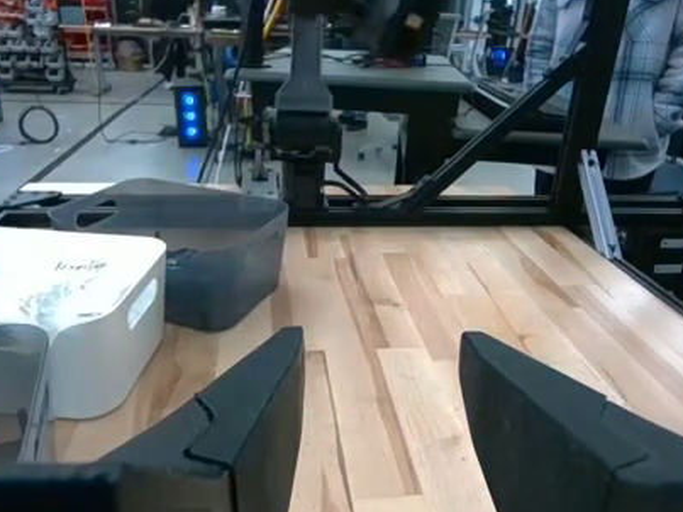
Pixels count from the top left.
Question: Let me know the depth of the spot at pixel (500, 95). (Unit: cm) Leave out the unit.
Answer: 115.0

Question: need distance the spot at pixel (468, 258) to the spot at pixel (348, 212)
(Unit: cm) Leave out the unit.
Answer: 16.6

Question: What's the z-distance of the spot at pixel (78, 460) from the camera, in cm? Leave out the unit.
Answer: 33.5

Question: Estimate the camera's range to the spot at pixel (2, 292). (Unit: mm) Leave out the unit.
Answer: 378

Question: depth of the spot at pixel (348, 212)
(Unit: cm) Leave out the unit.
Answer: 71.3

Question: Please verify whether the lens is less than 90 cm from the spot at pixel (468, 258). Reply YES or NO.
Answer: YES

